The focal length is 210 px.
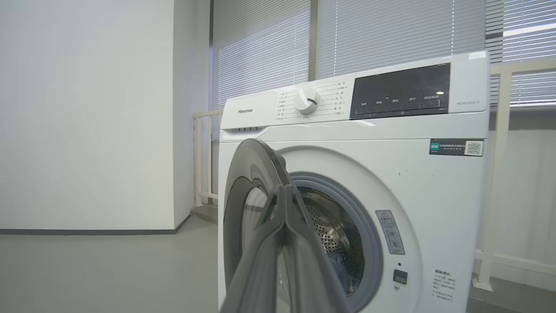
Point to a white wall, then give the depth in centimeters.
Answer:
(87, 108), 152.6 centimeters

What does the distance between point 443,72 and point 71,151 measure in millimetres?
2096

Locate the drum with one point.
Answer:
[337, 263]

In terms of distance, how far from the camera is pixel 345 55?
4.306 feet

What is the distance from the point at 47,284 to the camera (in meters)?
0.925

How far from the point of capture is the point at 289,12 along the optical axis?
1557 mm

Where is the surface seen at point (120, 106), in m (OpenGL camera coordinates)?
(-1.198, 0.390, -1.580)

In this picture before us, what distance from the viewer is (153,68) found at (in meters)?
1.624

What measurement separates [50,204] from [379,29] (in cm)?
237.7

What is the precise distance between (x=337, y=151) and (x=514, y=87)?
39.81 inches

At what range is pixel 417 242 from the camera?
0.332 meters

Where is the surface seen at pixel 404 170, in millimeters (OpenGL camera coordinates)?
(199, -19, -337)

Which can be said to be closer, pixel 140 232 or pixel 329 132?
pixel 329 132

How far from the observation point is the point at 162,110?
1631mm

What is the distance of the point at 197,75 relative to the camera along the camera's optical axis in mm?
2037

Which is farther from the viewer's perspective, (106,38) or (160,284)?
(106,38)

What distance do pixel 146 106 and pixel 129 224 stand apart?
35.57 inches

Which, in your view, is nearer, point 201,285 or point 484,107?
point 484,107

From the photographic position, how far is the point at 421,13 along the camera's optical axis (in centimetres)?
106.7
